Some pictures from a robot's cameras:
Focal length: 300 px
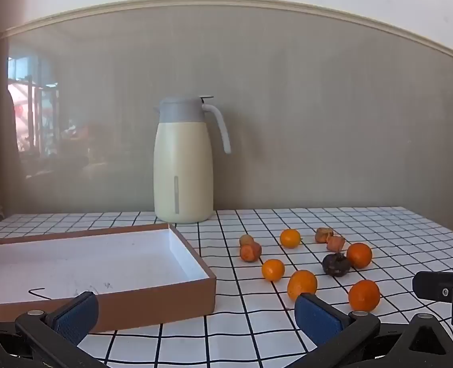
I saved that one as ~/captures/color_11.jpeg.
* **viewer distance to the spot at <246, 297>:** 34.9cm
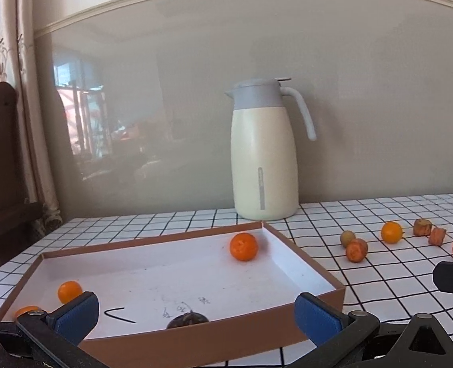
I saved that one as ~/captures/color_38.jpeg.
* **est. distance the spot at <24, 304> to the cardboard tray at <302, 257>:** 32.4cm
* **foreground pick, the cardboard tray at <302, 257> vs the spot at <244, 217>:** The cardboard tray at <302, 257>
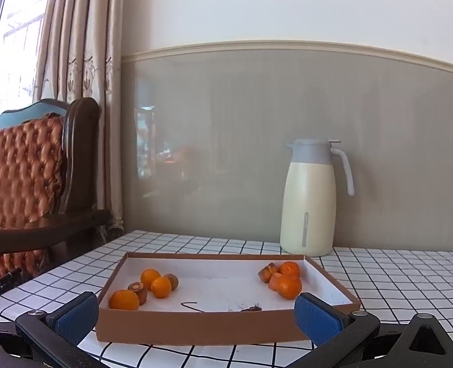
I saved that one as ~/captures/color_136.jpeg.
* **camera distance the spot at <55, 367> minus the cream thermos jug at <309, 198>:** -60.1cm
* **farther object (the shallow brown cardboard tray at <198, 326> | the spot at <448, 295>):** The spot at <448, 295>
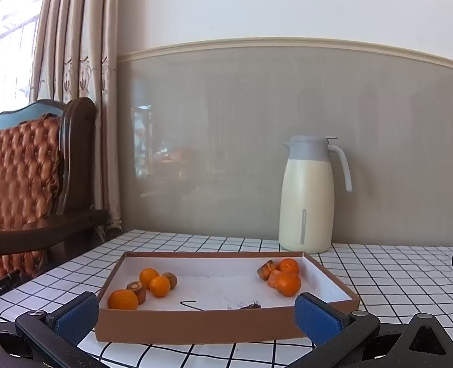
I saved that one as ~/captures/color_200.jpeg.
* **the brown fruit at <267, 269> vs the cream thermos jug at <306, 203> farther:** The cream thermos jug
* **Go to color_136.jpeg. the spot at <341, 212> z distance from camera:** 77.8cm
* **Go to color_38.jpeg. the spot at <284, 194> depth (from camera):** 56.3cm
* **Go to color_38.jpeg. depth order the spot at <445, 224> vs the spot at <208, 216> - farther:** The spot at <208, 216>
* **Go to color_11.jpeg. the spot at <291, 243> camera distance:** 49.6cm
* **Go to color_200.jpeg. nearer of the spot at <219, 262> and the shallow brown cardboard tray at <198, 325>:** The shallow brown cardboard tray at <198, 325>
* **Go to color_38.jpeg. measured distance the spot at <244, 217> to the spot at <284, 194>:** 8.9cm
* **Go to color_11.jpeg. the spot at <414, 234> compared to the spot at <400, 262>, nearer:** The spot at <400, 262>
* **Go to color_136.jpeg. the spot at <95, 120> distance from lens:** 81.9cm
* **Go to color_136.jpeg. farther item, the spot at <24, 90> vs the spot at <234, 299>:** The spot at <24, 90>
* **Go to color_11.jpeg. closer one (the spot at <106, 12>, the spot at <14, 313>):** The spot at <14, 313>
